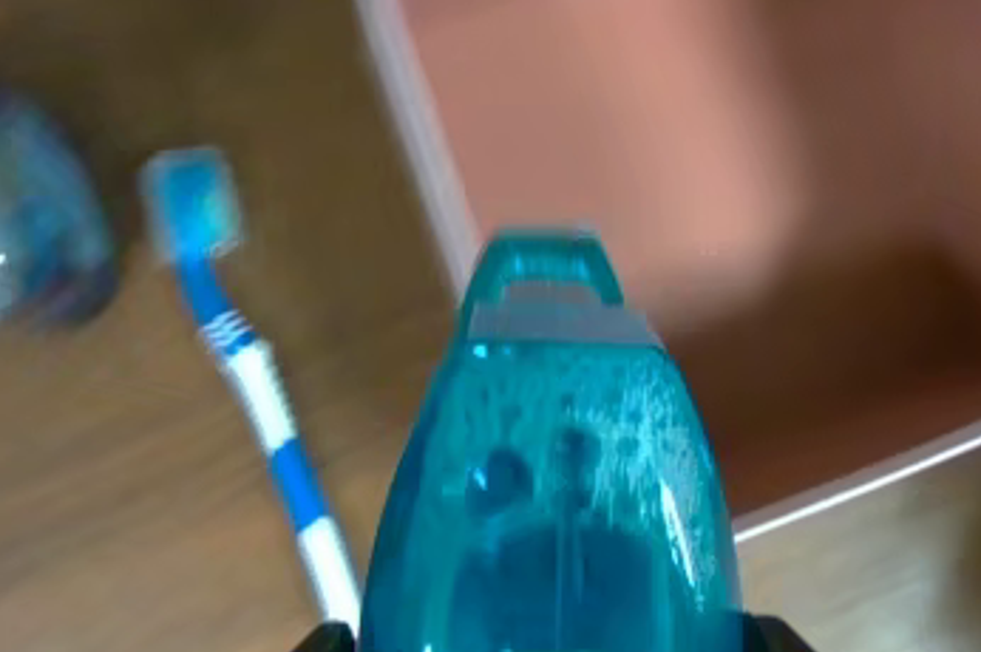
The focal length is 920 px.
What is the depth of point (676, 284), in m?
0.360
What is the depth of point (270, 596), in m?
0.346
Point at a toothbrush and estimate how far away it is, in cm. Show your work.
Pixel: (188, 185)
Edges: (175, 152), (307, 574)
Size in pixels = sqrt((307 - 175)**2 + (574 - 152)**2) = 442 px
Physical size ~ 16.1 cm
Distance from the camera = focal length * physical size / size in pixels = 920 * 16.1 / 442 = 33.5 cm
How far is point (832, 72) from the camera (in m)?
0.364
